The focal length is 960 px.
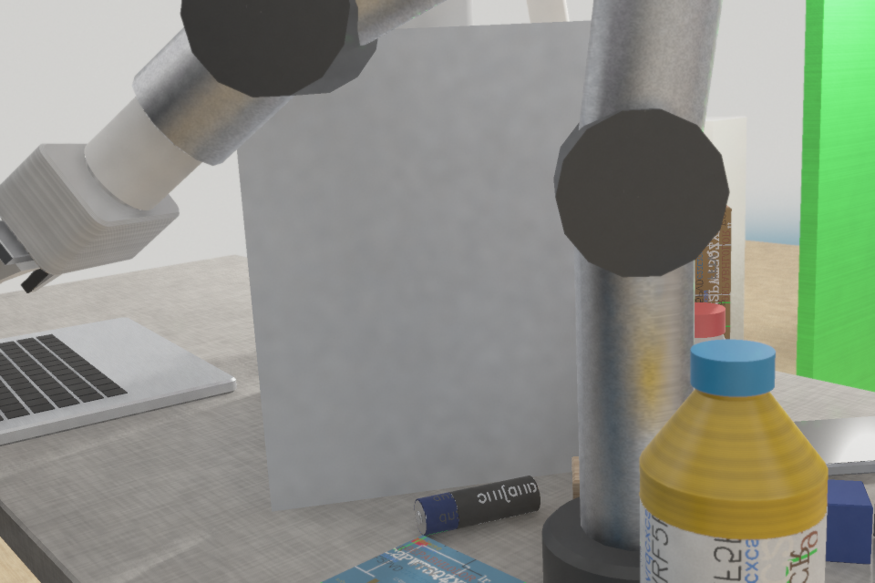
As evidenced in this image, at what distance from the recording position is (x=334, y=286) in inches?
22.12

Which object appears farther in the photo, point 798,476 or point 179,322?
point 179,322

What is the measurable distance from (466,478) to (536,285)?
129mm

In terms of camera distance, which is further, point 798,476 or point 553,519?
point 553,519

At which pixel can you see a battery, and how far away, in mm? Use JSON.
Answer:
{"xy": [477, 505], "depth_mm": 540}

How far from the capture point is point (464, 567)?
0.378 metres

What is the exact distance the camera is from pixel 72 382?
0.828m

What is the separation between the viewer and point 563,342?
1.959ft

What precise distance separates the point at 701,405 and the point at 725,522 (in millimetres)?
42

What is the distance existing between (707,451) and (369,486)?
0.954 feet

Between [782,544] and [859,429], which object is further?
[859,429]

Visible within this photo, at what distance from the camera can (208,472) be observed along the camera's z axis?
0.648 m

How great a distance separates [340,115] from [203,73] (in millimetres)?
145

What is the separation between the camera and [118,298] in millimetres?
1232

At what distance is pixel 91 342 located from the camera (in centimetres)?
96.6

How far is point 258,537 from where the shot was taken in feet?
1.798

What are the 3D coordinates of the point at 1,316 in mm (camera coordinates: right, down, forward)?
(-527, 30, 1163)

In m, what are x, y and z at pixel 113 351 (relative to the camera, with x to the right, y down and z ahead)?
(-0.312, 0.057, 0.927)
